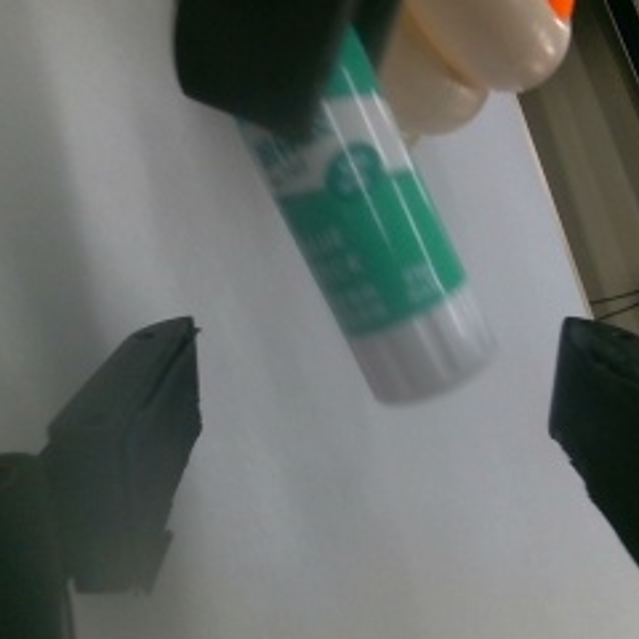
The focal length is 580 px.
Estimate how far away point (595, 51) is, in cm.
152.5
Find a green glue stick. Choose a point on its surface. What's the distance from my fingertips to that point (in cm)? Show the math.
Where the fingertips would meet: at (369, 352), depth ≈ 11.2 cm
Green glue stick: at (347, 185), depth ≈ 9.2 cm
Ahead = object depth - fingertip depth = 9.2 - 11.2 = -2.0 cm
Right of the fingertips ≈ -0.5 cm
Down from the fingertips ≈ -2.8 cm
Distance = √(ahead² + right² + down²) = √((-2.0)² + (-0.5)² + (-2.8)²) = 3.5 cm
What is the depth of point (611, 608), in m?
0.306
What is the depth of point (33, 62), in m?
0.153
